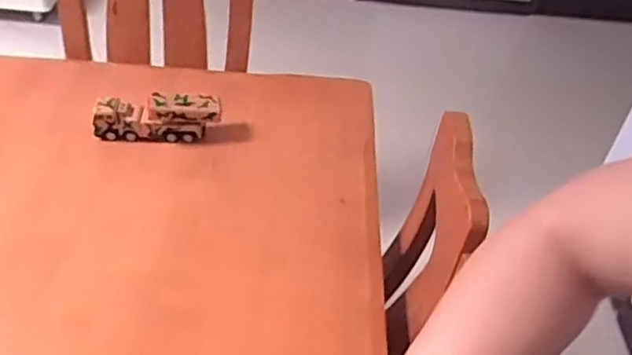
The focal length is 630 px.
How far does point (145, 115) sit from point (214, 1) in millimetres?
631

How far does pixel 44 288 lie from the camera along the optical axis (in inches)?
29.86

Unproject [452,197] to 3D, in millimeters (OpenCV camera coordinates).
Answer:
(176, 26, 812)

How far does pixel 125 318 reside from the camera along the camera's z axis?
72.8 centimetres

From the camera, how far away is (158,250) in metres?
0.809

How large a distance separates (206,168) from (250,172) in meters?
0.066

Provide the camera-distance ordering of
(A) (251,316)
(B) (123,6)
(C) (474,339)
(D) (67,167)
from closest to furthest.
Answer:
(C) (474,339) → (A) (251,316) → (D) (67,167) → (B) (123,6)

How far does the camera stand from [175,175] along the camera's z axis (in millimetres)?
915

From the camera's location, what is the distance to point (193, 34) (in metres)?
1.574

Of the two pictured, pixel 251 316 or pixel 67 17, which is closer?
pixel 251 316

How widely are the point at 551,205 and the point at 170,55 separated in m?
1.361

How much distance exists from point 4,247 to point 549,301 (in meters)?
0.701

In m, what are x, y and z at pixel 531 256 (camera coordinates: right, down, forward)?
(0.132, 0.048, 0.384)

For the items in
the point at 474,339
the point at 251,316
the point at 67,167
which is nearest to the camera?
the point at 474,339

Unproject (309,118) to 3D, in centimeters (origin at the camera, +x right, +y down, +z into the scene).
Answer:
(-1.1, -9.7, 104.2)

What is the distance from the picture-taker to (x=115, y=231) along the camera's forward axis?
2.698ft

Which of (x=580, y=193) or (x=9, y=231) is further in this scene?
(x=9, y=231)

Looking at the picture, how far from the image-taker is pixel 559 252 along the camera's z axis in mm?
374

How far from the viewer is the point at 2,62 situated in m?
1.070

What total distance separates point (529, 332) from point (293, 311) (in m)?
0.437

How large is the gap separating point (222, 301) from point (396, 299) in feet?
0.809

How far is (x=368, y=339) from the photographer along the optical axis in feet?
2.566
